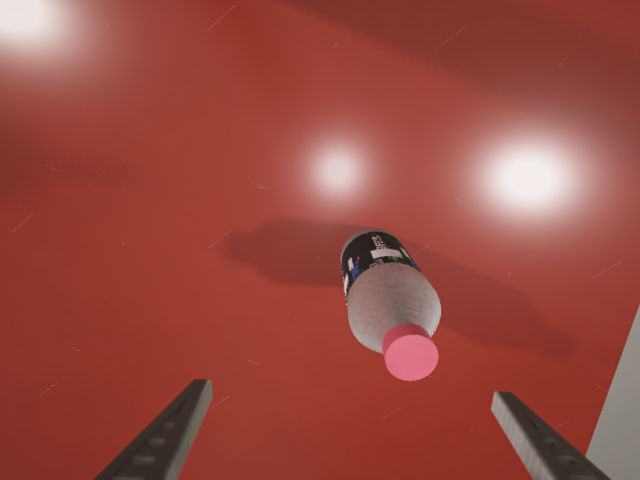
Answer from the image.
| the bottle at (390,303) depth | 9 in |
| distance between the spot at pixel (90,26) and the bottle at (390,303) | 13 in |
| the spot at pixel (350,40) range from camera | 12 in |
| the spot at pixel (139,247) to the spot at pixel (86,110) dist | 5 in |
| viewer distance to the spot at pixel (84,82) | 13 in |
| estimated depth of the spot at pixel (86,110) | 13 in |
